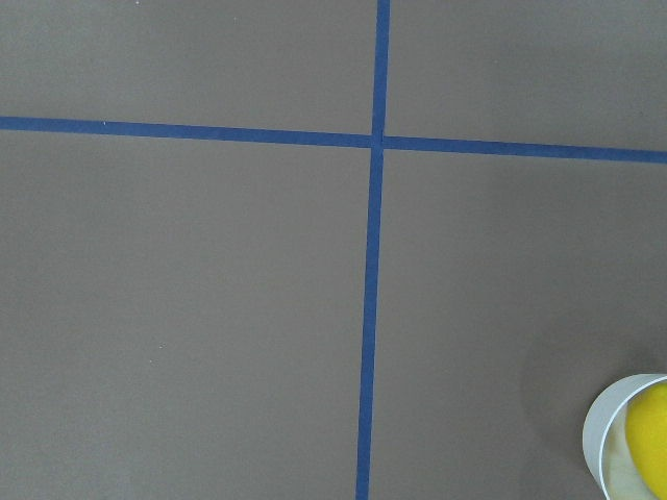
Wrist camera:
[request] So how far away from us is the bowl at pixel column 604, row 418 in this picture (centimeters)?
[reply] 33 cm
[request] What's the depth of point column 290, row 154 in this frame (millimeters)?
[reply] 366 mm
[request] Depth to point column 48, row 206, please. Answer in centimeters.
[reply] 36 cm
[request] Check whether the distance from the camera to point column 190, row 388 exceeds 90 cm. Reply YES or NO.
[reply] NO
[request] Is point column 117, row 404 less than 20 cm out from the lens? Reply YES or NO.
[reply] NO
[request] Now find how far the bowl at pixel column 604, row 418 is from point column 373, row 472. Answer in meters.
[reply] 0.17 m
